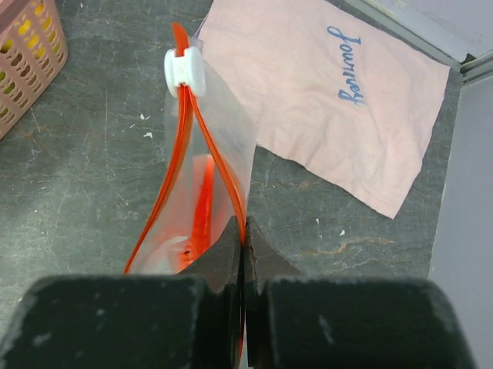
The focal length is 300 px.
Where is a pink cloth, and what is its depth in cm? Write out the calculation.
Position in the image: (343, 100)
Endpoints: (203, 24), (426, 146)
Size in the image = √((426 − 203)² + (146 − 24)²) = 254 px
Physical size ≈ 40.4 cm
Depth = focal length × physical size / size in the image = 300 × 40.4 / 254 = 47.7 cm
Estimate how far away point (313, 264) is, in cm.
43.8
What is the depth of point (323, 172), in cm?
45.2
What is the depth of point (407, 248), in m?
0.49
